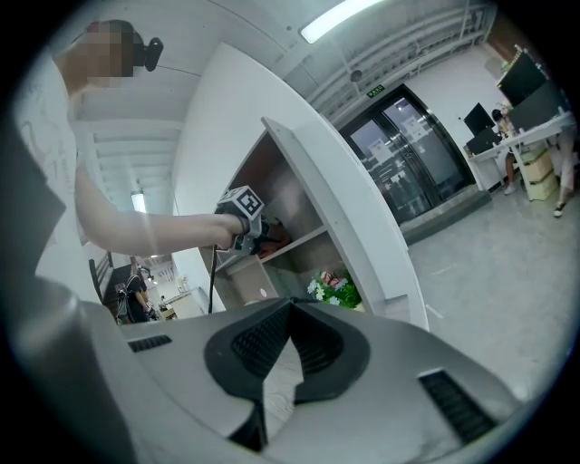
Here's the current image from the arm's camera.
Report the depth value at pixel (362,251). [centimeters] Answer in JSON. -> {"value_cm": 32}
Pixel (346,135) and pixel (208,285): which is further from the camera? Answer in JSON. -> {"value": "pixel (346,135)"}
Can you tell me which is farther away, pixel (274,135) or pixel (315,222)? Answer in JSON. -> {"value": "pixel (315,222)"}
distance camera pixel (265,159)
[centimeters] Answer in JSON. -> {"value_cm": 40}
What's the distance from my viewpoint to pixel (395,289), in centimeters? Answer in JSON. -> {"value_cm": 31}
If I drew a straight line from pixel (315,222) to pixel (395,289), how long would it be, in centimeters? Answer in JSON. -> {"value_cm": 31}
